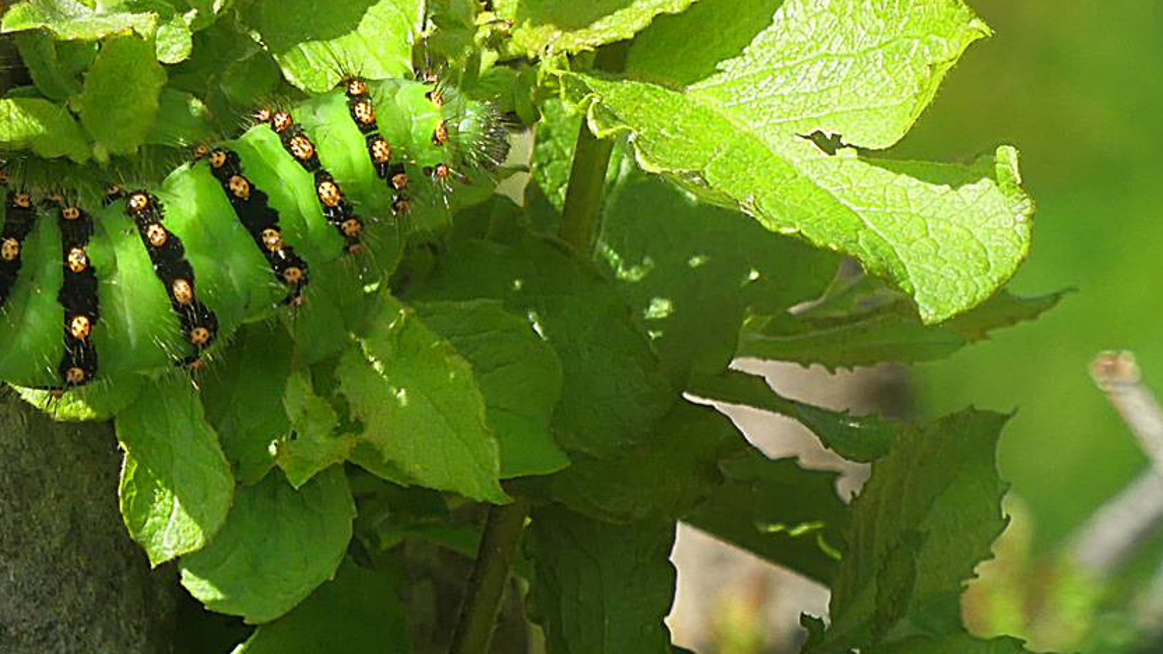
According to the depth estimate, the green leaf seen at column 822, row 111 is 14.9 cm from the camera.
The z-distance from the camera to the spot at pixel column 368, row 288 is 15.3 cm.
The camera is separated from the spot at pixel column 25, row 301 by 14.6 cm.
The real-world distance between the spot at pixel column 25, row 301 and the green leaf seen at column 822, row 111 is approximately 4.5 cm.
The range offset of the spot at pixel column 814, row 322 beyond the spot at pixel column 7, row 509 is 2.5 cm.
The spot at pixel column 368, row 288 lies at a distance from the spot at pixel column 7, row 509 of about 2.5 cm.
